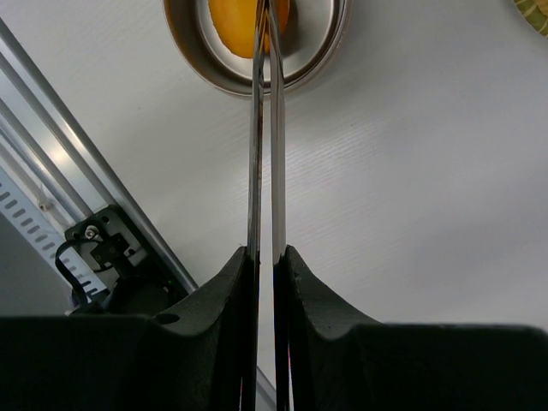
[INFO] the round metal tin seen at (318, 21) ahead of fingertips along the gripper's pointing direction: 6.8 in
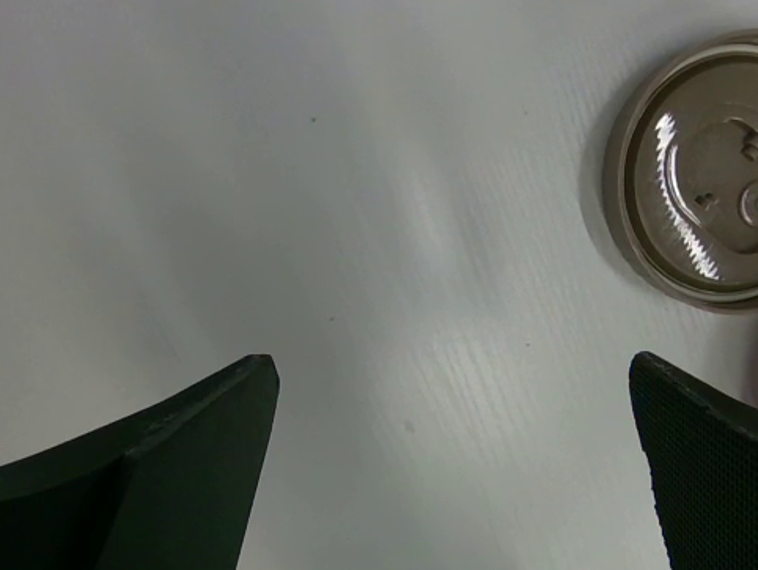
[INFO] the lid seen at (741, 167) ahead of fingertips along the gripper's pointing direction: 5.1 in
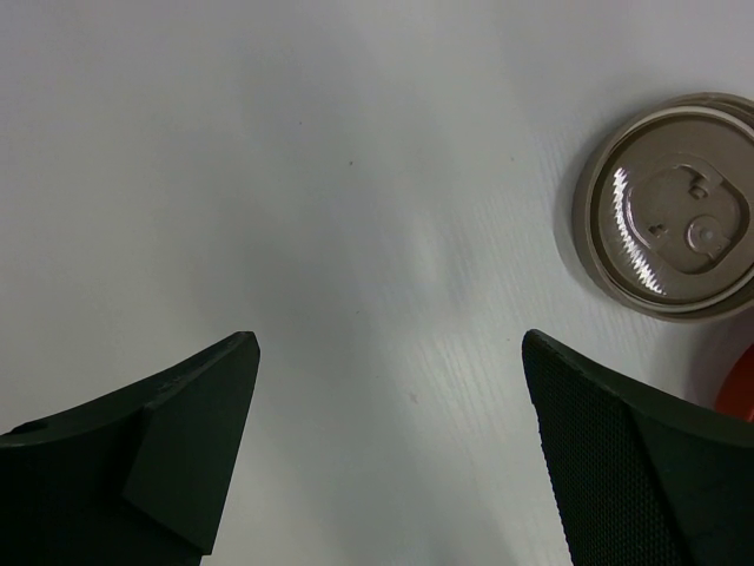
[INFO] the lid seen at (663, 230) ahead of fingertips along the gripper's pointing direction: 3.9 in
